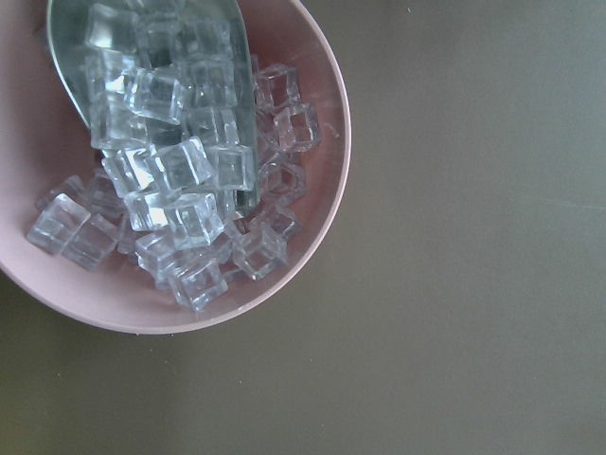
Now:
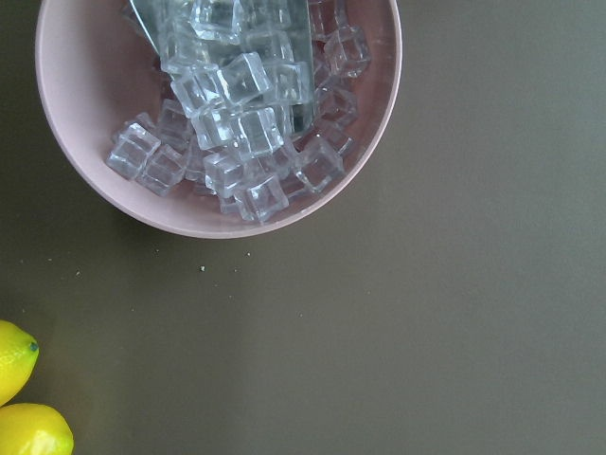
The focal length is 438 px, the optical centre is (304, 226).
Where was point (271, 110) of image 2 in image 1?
[211, 196]
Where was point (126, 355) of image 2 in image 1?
[50, 423]
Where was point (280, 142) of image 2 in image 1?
[220, 228]
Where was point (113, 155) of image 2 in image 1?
[35, 229]
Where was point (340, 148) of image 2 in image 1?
[284, 229]
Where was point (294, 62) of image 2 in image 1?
[239, 146]
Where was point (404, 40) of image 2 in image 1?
[358, 106]
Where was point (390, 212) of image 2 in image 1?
[336, 281]
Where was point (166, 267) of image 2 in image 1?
[97, 331]
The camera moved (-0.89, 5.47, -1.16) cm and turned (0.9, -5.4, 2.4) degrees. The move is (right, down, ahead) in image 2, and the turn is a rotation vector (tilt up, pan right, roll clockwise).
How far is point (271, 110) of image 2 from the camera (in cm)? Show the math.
Match in image 1: (211, 196)
Lens distortion: small
Without the rotation = (211, 196) rotated by (-0.9, 5.4, -2.4) degrees = (252, 206)
Parallax in y = 206 - 110 = 96 px
Pixels from centre = 206 - 226 = -20 px
Depth = (focal length × move down - pixels from centre × move ahead) / parallax = (438 × 5.47 - (-20) × (-1.16)) / 96 = (2395.86 - 23.2) / 96 = 2372.66 / 96 = 24.7 cm
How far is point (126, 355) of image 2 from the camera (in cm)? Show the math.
Match in image 1: (50, 423)
Lens distortion: small
Without the rotation = (50, 423) rotated by (-0.9, 5.4, -2.4) degrees = (109, 431)
Parallax in y = 431 - 355 = 76 px
Pixels from centre = 431 - 226 = 205 px
Depth = (focal length × move down - pixels from centre × move ahead) / parallax = (438 × 5.47 - 205 × (-1.16)) / 76 = (2395.86 - (-237.8)) / 76 = 2633.66 / 76 = 34.7 cm
